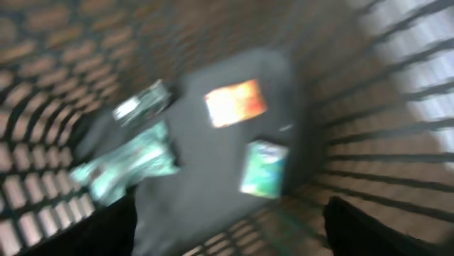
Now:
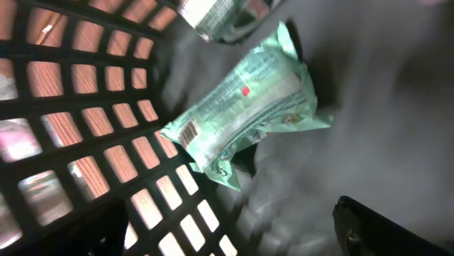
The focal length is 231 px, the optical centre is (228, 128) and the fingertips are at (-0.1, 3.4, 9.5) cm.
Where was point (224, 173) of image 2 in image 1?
[116, 196]
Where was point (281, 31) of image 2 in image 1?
[157, 127]
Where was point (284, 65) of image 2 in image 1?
[157, 142]
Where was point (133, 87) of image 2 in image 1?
[58, 141]
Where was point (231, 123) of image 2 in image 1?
[126, 168]
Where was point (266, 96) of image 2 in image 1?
[147, 155]
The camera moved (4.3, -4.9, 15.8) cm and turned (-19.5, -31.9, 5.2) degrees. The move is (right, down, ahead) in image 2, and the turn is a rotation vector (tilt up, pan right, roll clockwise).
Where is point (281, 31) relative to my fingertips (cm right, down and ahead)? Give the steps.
Match in image 1: (157, 127)
Lens distortion: small, but the point shifts too little to triangulate reliably
Depth by eye ≈ 16.0 cm
Right of the camera = (x - centre x) * depth / focal length = (281 - 228) * 16.0 / 231 = 3.7 cm
Down from the camera = (y - centre y) * depth / focal length = (31 - 128) * 16.0 / 231 = -6.7 cm
Offset = (right, down, depth) - fingertips = (3.7, -6.7, 16.0) - (-0.1, 3.4, 9.5) = (3.8, -10.1, 6.5) cm
Is that point where the fingertips would close? no
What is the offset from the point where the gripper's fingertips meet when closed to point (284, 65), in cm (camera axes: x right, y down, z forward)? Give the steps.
Match in image 1: (157, 142)
Lens distortion: small
With the camera's turn undone = (157, 142) rotated by (19.5, 31.9, -5.2) degrees = (288, 60)
Parallax in y = 60 - 65 = -5 px, too small to triangulate
Depth by eye ≈ 14.7 cm
Right of the camera = (x - centre x) * depth / focal length = (284 - 228) * 14.7 / 231 = 3.6 cm
Down from the camera = (y - centre y) * depth / focal length = (65 - 128) * 14.7 / 231 = -4.0 cm
Offset = (right, down, depth) - fingertips = (3.6, -4.0, 14.7) - (-0.1, 3.4, 9.5) = (3.7, -7.4, 5.2) cm
Is that point where the fingertips would close? no
